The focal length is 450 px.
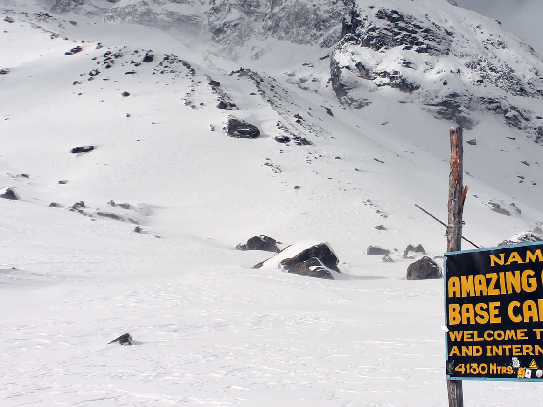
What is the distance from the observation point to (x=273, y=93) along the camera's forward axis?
6997cm

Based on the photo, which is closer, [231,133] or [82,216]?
[82,216]

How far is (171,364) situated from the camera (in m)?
7.90

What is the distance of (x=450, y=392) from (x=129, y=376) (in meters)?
5.06

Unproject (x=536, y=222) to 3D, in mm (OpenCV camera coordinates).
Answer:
(26704, 1920, 42090)

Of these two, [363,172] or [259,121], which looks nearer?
[363,172]

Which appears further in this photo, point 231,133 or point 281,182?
point 231,133

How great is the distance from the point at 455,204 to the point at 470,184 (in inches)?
2025

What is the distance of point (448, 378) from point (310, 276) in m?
14.8

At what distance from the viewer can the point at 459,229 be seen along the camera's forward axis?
4.69m

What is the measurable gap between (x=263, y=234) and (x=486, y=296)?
27.8 metres

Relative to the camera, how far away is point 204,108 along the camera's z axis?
2361 inches

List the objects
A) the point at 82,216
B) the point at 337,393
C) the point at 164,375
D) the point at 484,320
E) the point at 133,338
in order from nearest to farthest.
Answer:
1. the point at 484,320
2. the point at 337,393
3. the point at 164,375
4. the point at 133,338
5. the point at 82,216

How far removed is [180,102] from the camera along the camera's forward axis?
6105cm

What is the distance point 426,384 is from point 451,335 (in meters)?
2.33

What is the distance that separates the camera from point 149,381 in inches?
277

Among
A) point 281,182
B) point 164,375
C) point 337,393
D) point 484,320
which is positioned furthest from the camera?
point 281,182

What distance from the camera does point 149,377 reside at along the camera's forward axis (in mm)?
7233

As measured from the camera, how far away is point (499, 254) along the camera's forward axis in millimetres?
4199

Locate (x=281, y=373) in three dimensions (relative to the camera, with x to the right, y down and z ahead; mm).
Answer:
(185, 2746, 7263)

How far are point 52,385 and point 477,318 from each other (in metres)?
6.00

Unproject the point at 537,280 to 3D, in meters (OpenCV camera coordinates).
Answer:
(2.49, 0.72, 3.90)

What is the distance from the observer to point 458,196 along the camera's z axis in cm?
470
